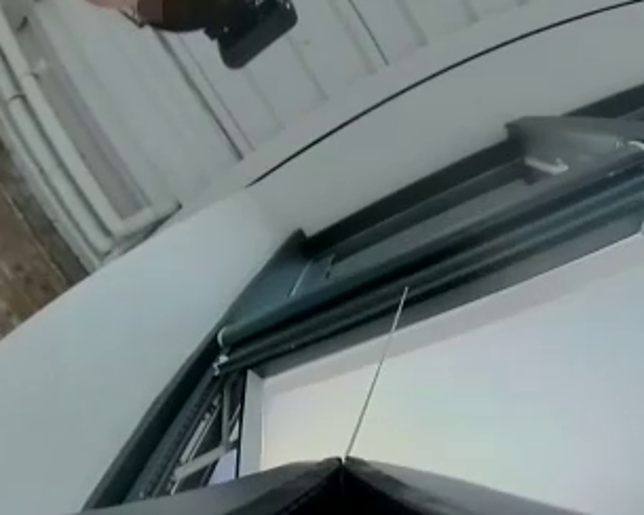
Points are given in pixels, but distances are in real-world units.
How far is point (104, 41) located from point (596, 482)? about 92.3 inches
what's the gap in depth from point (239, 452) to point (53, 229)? about 37.9 inches
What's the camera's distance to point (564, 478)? about 10.0 inches
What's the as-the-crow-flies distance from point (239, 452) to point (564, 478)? about 20.1 inches
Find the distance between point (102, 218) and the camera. about 53.2 inches
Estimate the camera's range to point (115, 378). about 18.1 inches
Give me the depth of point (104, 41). about 54.8 inches
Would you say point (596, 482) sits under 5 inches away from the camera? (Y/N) N
